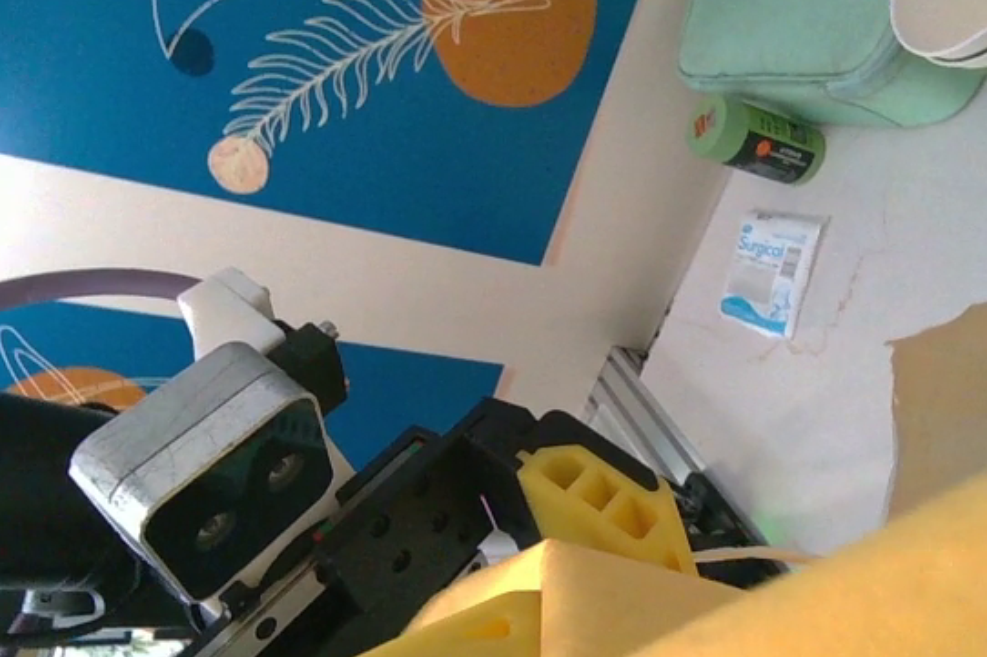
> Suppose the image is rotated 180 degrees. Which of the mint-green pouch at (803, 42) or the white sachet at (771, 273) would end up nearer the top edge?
The white sachet
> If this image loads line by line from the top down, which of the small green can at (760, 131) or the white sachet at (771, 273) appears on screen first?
The small green can
